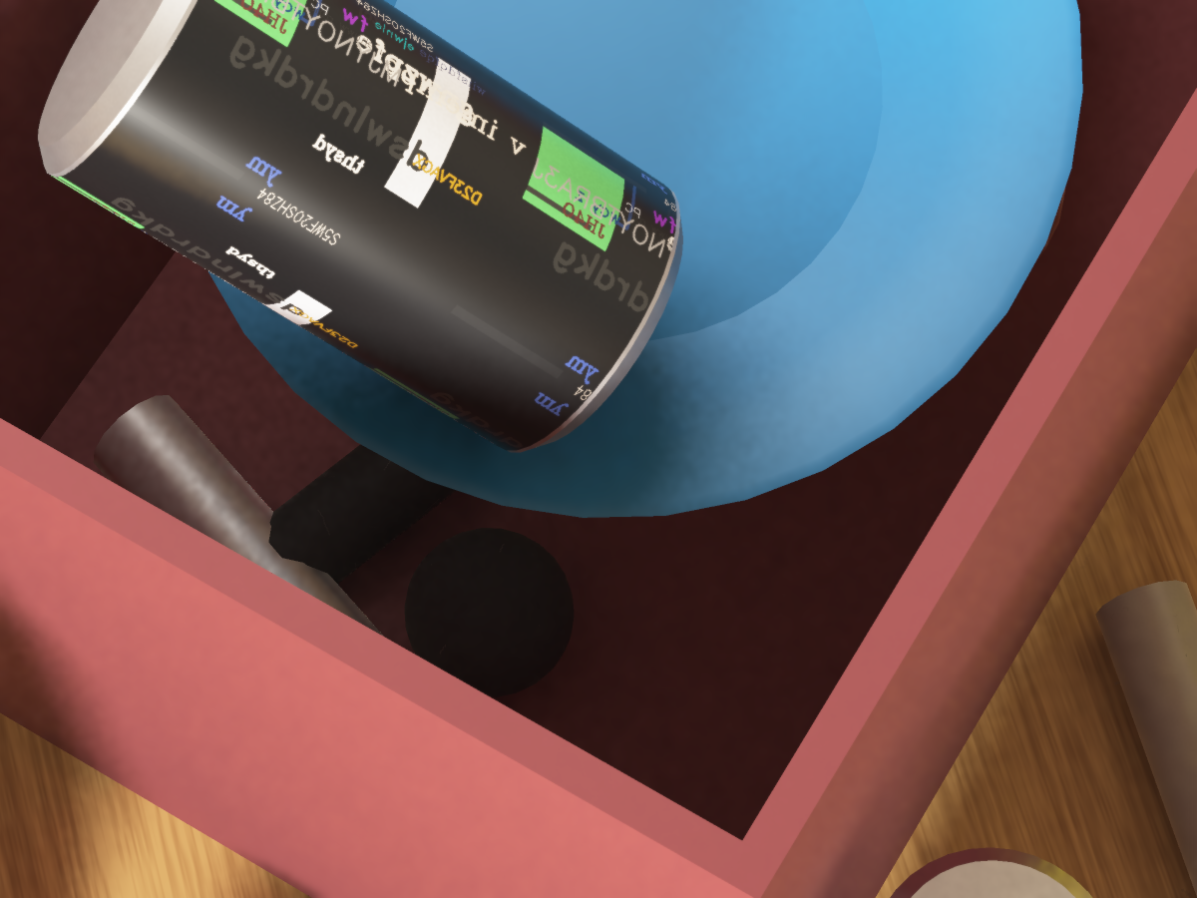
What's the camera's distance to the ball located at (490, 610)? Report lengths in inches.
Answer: 32.4 in from the camera.
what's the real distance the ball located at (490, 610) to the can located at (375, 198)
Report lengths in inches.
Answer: About 7.4 in apart.
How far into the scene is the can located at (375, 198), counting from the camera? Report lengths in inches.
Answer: The can located at (375, 198) sits about 25.9 in away.
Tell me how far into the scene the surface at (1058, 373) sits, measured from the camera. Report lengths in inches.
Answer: 25.7 in, roughly.
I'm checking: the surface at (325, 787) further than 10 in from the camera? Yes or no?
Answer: Yes.
